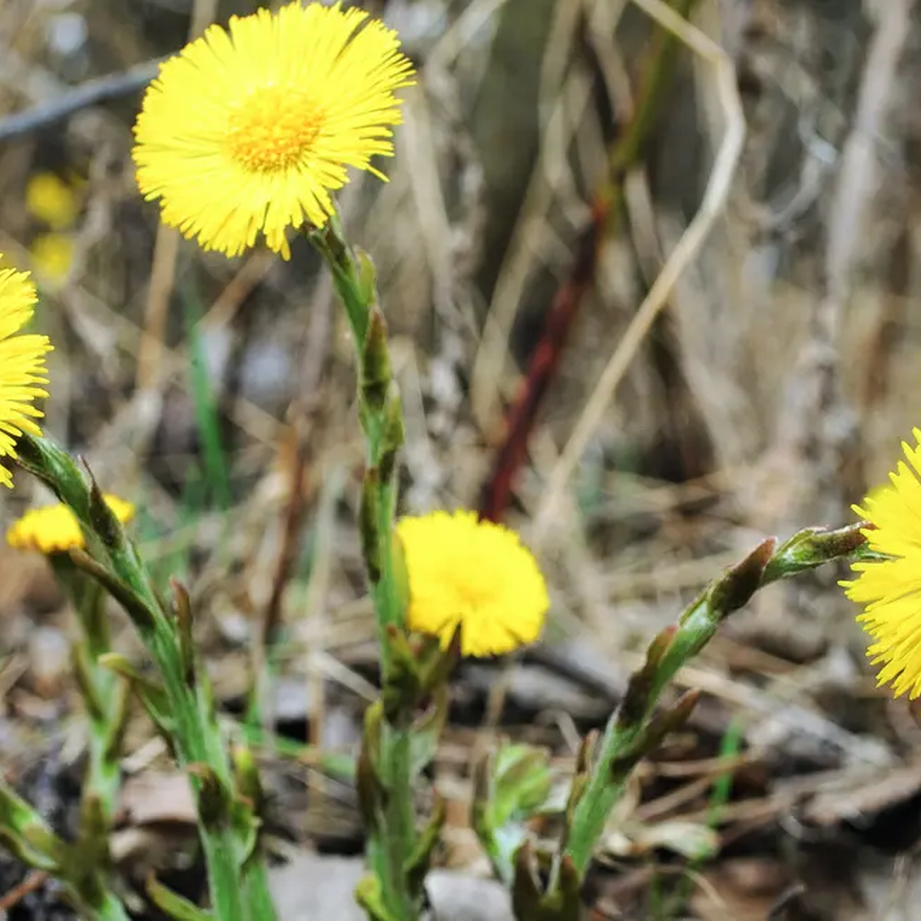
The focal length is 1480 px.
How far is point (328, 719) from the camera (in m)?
0.207
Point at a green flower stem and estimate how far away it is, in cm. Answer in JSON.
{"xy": [656, 676], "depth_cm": 11.7}
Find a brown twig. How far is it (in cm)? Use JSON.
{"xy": [546, 364], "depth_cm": 21.5}
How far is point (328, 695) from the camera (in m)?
0.212
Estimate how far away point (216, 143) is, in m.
0.120
